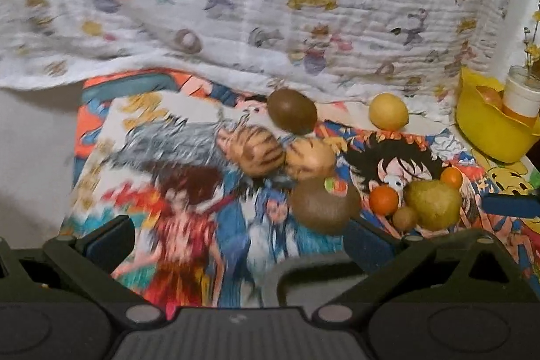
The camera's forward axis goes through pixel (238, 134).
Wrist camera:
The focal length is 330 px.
### What is the position of the brown kiwi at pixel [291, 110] in inches, measured from the camera along the axes x forward, y left, z up?
(15.3, -2.4, 1.3)

